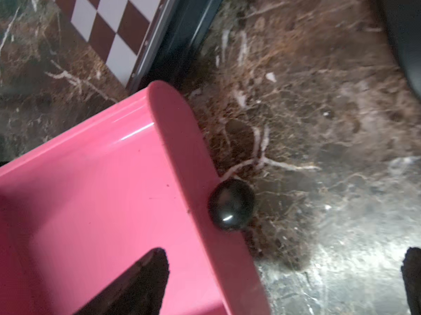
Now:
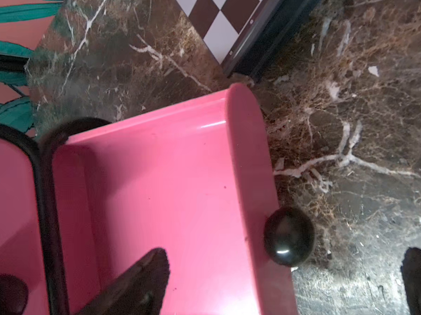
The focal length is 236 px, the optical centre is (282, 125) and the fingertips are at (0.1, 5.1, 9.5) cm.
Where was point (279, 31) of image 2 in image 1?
[184, 45]
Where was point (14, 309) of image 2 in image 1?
out of view
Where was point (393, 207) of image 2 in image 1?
[304, 199]
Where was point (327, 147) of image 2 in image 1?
[244, 153]
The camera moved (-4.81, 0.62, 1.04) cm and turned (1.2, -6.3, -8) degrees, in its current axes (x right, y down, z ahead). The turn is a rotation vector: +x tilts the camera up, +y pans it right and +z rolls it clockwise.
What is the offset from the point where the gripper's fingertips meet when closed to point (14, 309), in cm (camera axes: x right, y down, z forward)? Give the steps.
Same point in image 1: out of view, so can't triangulate
Depth by eye: about 11.8 cm
Right of the camera: about -13.5 cm
Down from the camera: about 8.7 cm
Offset = (right, down, depth) - fingertips = (-13.5, 8.7, 11.8) - (0.1, 5.1, 9.5) = (-13.6, 3.6, 2.3) cm
Would the fingertips close on that exact spot? no
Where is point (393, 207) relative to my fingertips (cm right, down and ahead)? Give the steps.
Same point in image 1: (304, 199)
Lens distortion: small
With the camera's turn undone = (304, 199) rotated by (-1.2, 6.3, 8) degrees = (320, 210)
Disparity in x = 320 - 393 = -73 px
Pixels from centre = 320 - 282 = 38 px
Depth = (focal length * move right - pixels from centre * move ahead) / disparity = (236 * (-4.81) - 38 * 1.04) / (-73) = (-1135.16 - 39.52) / (-73) = -1174.68 / (-73) = 16.1 cm
Right of the camera: about 7.6 cm
Down from the camera: about 5.3 cm
Offset = (right, down, depth) - fingertips = (7.6, 5.3, 16.1) - (0.1, 5.1, 9.5) = (7.5, 0.2, 6.6) cm
Would the fingertips close on that exact spot? no
